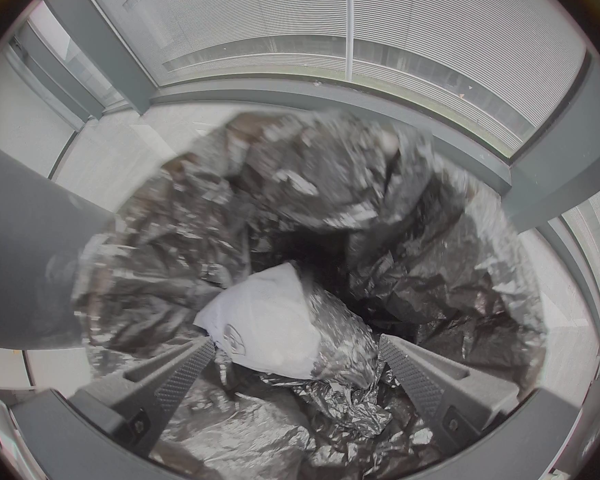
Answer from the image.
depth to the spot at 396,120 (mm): 308
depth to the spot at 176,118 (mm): 492
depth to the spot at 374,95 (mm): 328
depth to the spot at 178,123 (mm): 475
